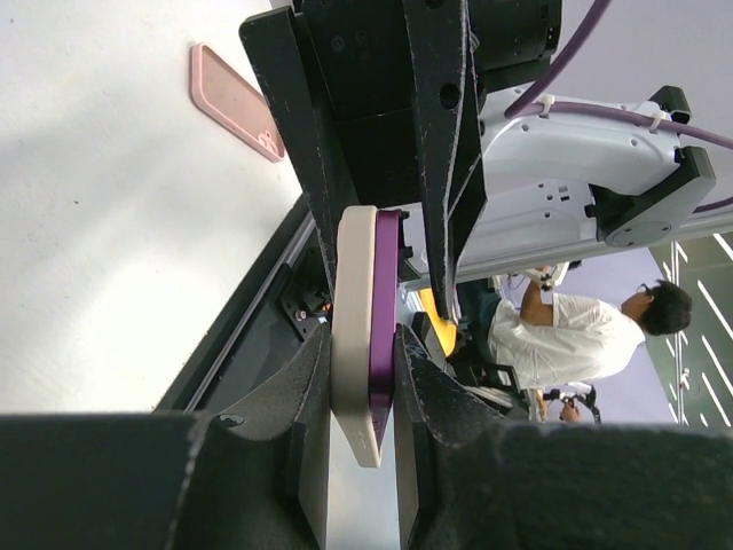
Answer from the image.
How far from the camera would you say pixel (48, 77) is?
12.0 in.
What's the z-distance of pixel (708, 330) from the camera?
140.4 in.
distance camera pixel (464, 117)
7.1 in.
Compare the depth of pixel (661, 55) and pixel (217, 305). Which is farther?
Pixel (661, 55).
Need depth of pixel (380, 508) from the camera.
25.8 in.
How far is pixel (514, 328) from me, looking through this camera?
77.8 in.
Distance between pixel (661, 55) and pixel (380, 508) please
29.3 in.
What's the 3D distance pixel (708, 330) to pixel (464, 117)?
171.1 in.
